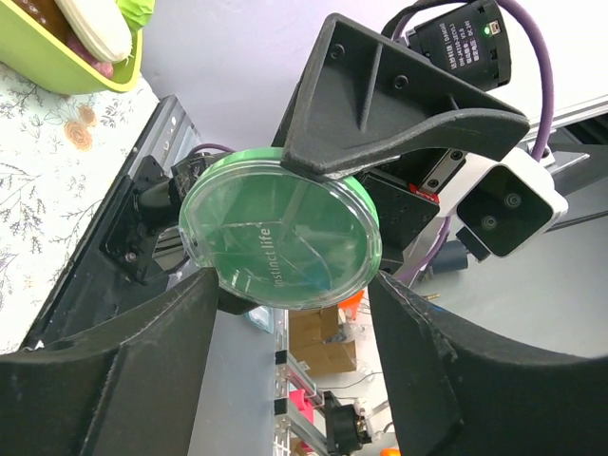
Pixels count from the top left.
[INFO] pixel [465, 284] z distance from camera: 263.1cm.
[INFO] pixel [336, 318] → pixel [218, 23] length: 181.5cm.
[INFO] pixel [158, 186] compared to pixel [336, 318], nearer: Pixel [158, 186].
